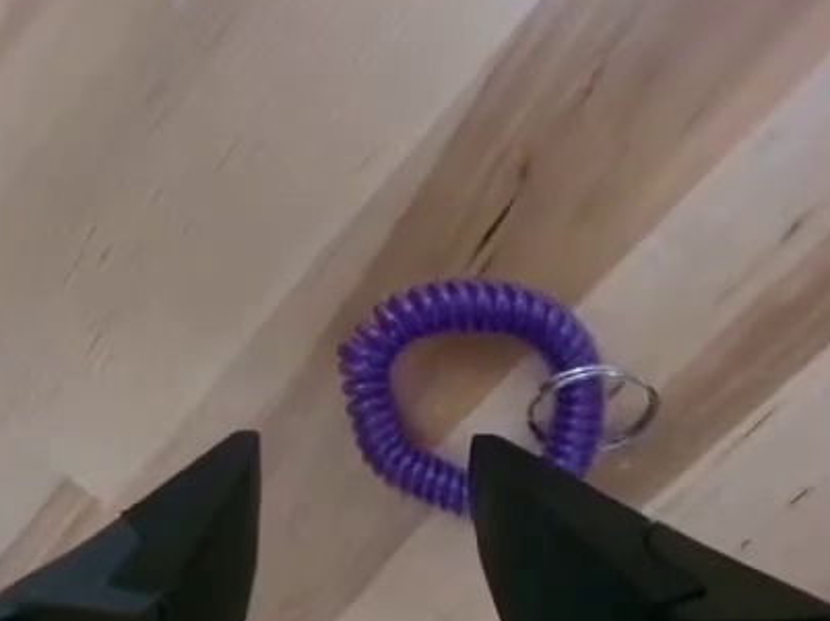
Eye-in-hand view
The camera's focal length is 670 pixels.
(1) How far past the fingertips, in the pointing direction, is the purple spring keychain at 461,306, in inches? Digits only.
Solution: 0.8
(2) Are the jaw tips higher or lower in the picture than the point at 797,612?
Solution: higher
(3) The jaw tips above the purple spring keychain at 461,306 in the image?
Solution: no
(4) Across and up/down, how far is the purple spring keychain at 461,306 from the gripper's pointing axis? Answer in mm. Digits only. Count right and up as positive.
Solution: (16, 22)
